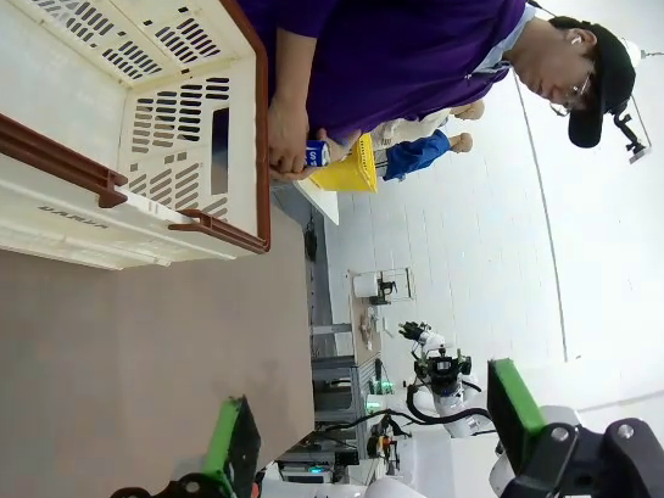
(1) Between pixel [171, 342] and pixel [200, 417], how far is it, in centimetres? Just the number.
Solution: 13.6
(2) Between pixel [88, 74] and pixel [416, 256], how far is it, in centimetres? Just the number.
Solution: 416.0
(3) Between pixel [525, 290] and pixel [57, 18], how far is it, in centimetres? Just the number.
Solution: 431.4
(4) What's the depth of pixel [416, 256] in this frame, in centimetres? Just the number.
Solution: 443.5
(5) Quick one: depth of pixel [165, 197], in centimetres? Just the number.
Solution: 48.6
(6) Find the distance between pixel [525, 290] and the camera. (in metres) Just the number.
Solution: 4.025
